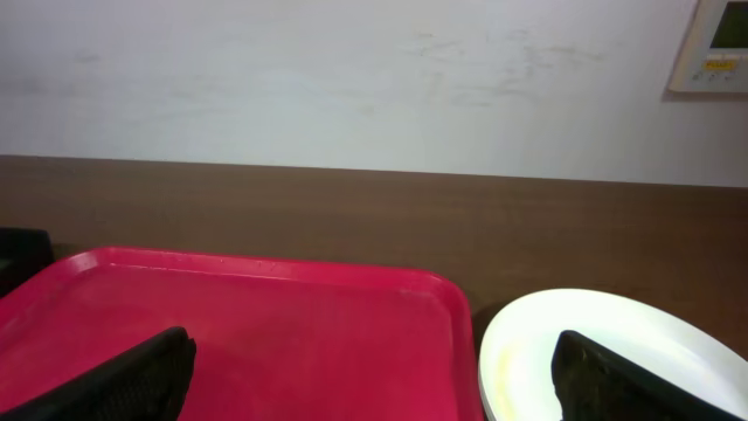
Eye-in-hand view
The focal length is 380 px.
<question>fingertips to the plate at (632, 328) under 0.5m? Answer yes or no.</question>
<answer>yes</answer>
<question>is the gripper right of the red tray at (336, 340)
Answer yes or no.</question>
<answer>yes</answer>
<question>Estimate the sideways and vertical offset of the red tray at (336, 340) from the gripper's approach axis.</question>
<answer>left 0.030m, down 0.157m</answer>
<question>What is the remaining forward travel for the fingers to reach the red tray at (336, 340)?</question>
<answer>0.167m</answer>
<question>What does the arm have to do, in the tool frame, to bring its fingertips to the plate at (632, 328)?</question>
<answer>right 0.208m, down 0.139m, forward 0.163m</answer>
